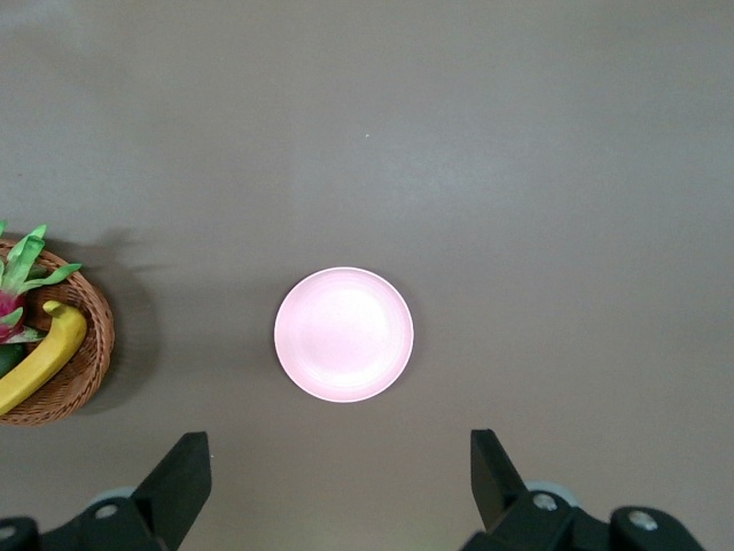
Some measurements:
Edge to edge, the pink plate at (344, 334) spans 20 cm.
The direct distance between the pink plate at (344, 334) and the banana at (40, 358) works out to 41 cm.
